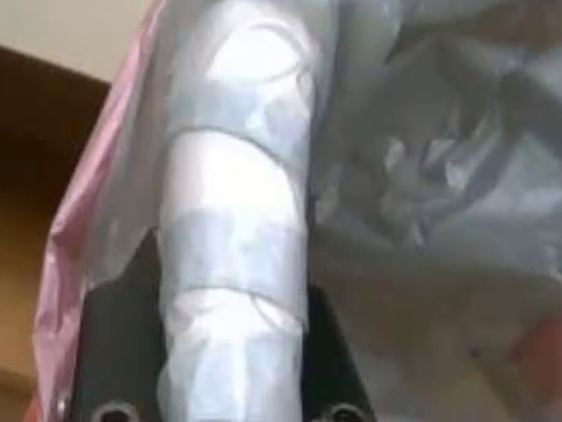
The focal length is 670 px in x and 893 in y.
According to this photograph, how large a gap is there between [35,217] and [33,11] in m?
0.306

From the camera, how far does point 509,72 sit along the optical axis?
152mm

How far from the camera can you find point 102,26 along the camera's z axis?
413 millimetres

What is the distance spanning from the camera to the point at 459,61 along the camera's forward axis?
0.150m

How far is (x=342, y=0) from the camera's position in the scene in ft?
0.426

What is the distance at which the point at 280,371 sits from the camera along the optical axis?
0.106 metres

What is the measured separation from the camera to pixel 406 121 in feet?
0.516

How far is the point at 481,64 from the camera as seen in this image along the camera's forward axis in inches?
5.94

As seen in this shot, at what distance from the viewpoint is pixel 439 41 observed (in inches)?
5.79

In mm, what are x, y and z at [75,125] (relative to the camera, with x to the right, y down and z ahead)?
(-246, -79, 772)

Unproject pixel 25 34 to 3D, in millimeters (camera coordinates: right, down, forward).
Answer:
(-165, -87, 411)

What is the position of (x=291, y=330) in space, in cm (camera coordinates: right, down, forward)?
(0.1, 1.4, 11.0)

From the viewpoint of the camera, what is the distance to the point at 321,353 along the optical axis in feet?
0.400

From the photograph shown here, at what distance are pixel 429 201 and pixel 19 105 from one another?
27.24 inches
